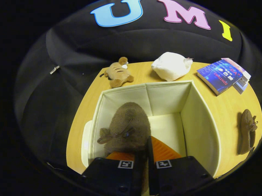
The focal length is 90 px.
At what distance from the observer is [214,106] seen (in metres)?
0.235

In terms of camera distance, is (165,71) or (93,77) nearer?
(165,71)

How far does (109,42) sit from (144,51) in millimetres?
256

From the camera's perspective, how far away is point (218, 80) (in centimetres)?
24.4

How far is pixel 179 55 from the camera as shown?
31.0 centimetres

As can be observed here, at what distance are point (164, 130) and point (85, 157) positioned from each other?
1.048 ft

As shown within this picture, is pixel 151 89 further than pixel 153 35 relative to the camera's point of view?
No

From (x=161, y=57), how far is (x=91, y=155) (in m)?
0.422

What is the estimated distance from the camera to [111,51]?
0.553 metres

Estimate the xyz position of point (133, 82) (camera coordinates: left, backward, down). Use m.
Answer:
(-0.011, -0.428, -0.086)

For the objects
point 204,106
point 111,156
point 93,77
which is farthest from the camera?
point 93,77

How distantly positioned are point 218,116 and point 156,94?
0.918 ft

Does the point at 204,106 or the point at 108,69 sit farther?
the point at 108,69

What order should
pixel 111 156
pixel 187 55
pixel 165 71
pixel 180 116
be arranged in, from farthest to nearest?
pixel 187 55
pixel 165 71
pixel 180 116
pixel 111 156

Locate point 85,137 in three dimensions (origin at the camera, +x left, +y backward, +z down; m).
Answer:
(0.192, -0.293, 0.175)

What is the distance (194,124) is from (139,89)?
0.148m

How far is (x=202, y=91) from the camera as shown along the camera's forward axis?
29.6 centimetres

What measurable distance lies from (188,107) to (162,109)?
3.12 inches

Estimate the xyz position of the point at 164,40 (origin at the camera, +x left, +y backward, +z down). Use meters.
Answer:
(-0.187, -0.428, -0.422)

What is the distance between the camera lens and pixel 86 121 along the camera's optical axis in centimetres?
34.5

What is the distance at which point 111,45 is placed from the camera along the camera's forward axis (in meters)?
0.505

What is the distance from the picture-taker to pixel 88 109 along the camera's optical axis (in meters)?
0.390

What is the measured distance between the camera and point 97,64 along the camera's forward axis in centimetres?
66.1
